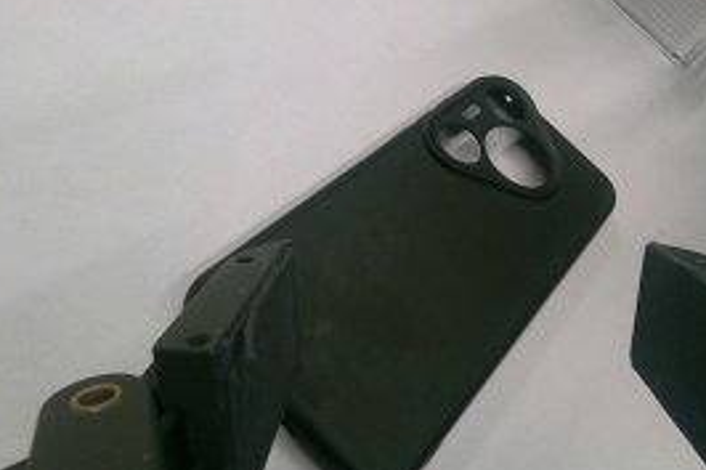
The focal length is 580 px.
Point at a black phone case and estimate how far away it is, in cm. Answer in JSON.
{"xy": [439, 245], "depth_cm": 18.6}
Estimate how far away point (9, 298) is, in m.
0.141
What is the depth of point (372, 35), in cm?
23.7
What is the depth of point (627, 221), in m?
0.247
